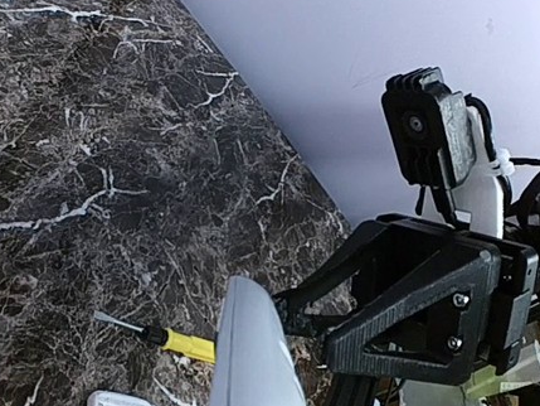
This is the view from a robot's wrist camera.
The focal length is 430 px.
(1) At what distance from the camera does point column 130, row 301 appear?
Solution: 34.8 centimeters from the camera.
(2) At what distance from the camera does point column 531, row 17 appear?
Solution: 57.0 centimeters from the camera.
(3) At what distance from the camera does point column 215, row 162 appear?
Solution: 54.3 centimeters from the camera.
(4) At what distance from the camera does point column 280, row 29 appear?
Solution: 73.9 centimeters from the camera.
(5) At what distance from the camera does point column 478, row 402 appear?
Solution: 80.4 centimeters from the camera.
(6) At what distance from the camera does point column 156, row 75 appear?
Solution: 53.9 centimeters from the camera.
